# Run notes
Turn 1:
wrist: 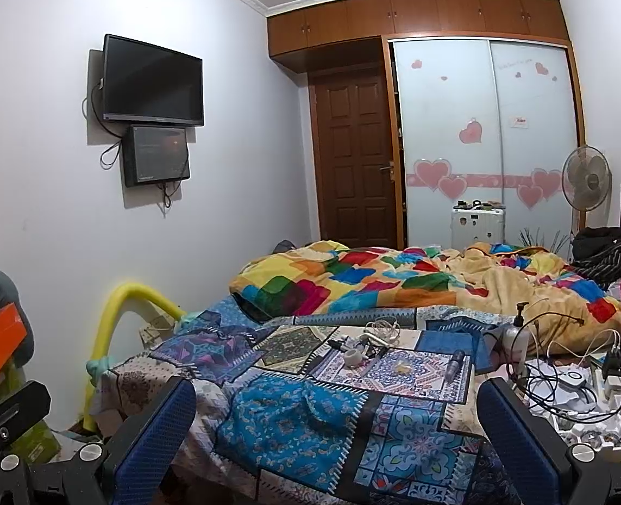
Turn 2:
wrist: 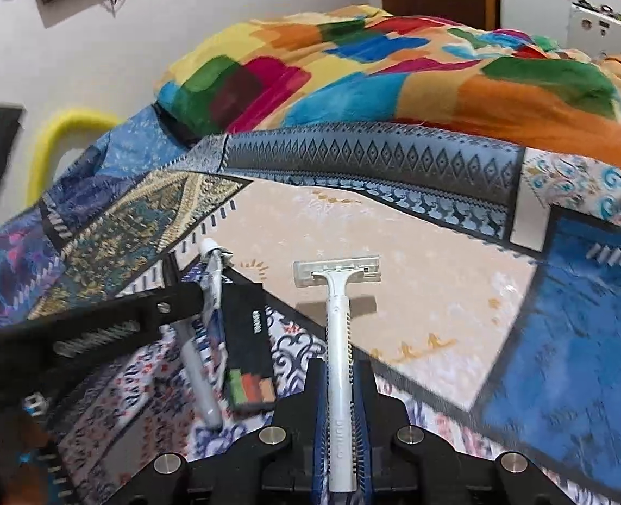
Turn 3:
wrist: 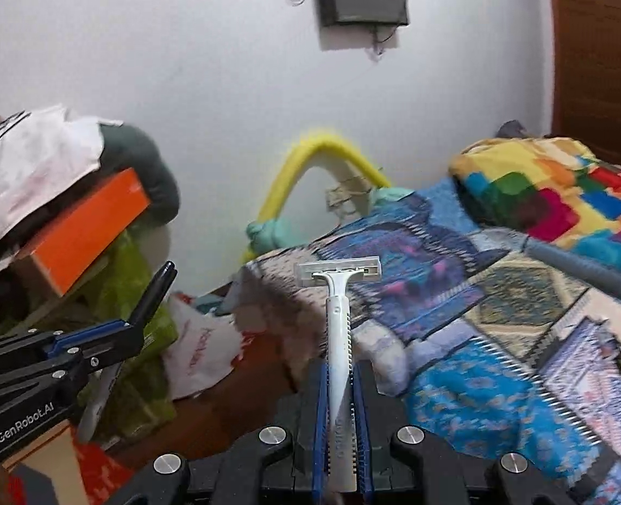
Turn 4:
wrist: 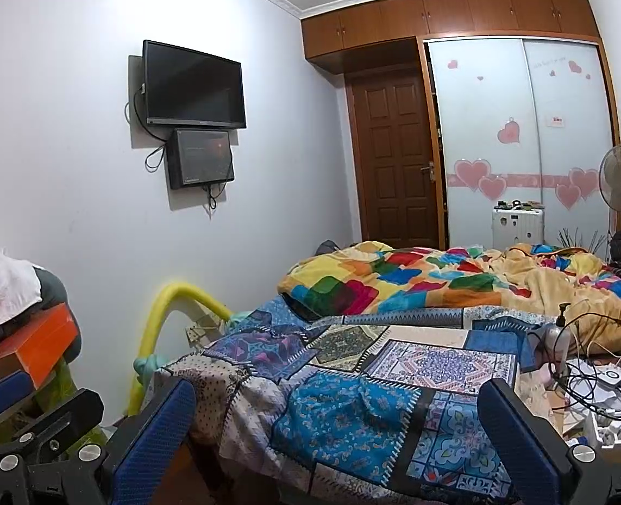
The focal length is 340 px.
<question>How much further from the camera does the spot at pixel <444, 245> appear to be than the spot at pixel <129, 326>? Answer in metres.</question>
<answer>1.232 metres behind.</answer>
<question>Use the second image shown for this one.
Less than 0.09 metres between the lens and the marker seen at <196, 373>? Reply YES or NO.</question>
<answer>NO.</answer>
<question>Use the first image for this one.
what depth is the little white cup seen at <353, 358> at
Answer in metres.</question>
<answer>Its depth is about 0.665 metres.</answer>
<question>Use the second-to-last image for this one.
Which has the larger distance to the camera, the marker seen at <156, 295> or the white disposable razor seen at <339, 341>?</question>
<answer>I'd go with the marker.</answer>
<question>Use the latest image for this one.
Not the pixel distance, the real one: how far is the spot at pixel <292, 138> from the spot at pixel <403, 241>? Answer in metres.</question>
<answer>Just about 1.519 metres.</answer>
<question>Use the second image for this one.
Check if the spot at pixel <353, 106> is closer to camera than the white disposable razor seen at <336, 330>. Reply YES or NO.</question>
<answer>NO.</answer>
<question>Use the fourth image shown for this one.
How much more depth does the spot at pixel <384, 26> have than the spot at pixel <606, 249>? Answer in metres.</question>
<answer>Roughly 0.444 metres.</answer>
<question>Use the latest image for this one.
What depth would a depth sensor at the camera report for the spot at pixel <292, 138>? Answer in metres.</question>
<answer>I'd say 2.425 metres.</answer>
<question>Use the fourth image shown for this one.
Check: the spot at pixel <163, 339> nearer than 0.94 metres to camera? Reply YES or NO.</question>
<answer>NO.</answer>
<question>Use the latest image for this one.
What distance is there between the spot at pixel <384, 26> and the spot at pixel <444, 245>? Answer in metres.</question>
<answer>approx 1.866 metres</answer>
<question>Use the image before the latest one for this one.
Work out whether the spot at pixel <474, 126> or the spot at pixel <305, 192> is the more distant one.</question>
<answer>The spot at pixel <474, 126>, I'd say.</answer>
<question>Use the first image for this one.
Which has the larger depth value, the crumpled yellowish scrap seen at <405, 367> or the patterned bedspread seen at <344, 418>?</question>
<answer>The crumpled yellowish scrap.</answer>
